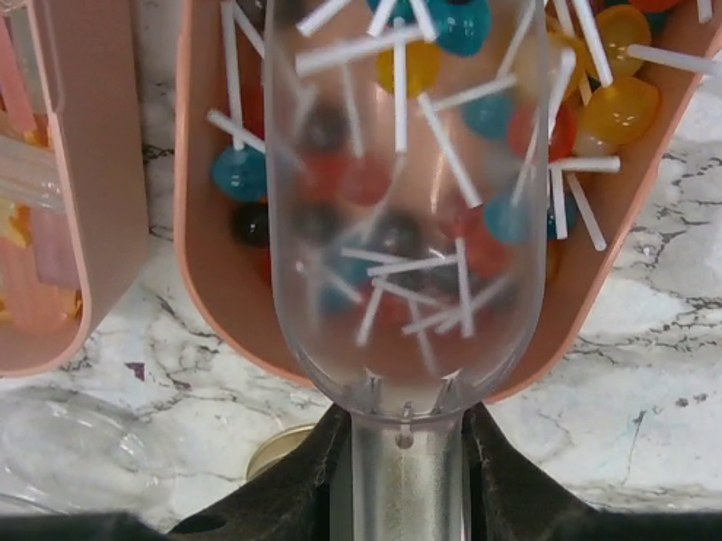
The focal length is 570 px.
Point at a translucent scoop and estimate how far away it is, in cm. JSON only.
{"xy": [409, 241], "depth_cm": 10.8}
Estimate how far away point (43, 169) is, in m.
0.140
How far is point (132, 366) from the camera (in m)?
0.216
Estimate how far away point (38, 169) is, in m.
0.140
